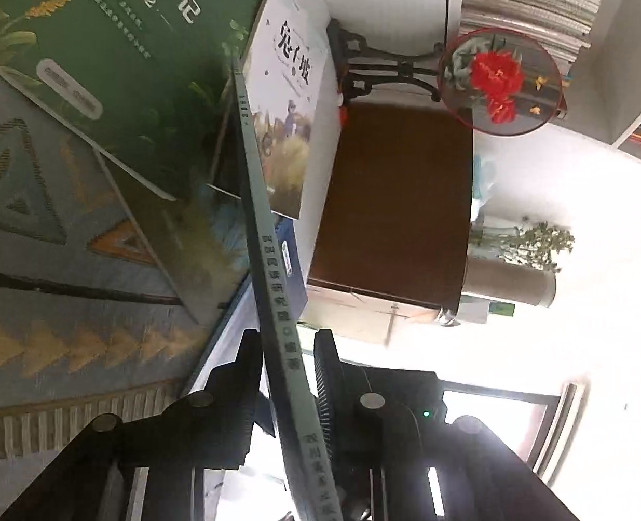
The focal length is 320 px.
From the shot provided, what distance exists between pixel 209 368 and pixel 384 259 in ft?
1.107

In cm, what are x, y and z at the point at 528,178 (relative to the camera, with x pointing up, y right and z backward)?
(20.1, 53.1, -66.2)

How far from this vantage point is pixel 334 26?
0.365 m

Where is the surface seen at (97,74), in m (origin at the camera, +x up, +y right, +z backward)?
(0.079, -0.092, -0.092)

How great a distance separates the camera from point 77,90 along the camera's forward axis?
3.40 inches

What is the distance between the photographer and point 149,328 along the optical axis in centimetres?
16.8

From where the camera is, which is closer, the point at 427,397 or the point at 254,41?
the point at 254,41

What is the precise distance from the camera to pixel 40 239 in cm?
9.1

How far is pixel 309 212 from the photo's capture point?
42.3 cm

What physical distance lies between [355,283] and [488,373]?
1.535m

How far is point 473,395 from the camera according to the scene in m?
1.617

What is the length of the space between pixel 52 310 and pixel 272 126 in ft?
0.717

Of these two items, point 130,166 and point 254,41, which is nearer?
point 130,166

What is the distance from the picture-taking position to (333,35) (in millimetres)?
370

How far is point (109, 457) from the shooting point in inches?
2.04

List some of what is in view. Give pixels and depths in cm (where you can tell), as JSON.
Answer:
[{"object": "green book", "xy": [93, 40], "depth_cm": 8.3}, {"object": "worktop", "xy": [6, 274]}]

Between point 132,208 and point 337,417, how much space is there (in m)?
0.135

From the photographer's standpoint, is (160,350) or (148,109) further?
(160,350)
